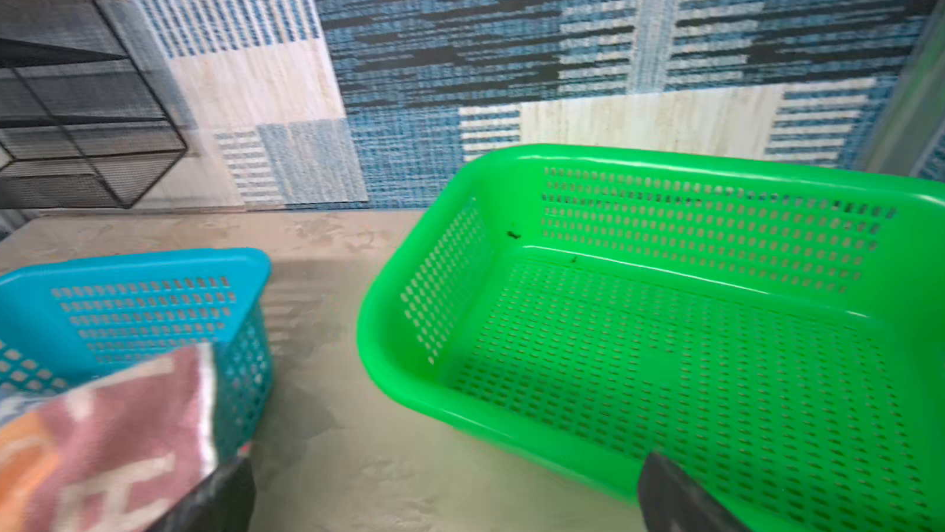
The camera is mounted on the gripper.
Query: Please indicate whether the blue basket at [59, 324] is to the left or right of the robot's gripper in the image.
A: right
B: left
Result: B
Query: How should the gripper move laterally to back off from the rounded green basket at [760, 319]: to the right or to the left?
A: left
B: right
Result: A
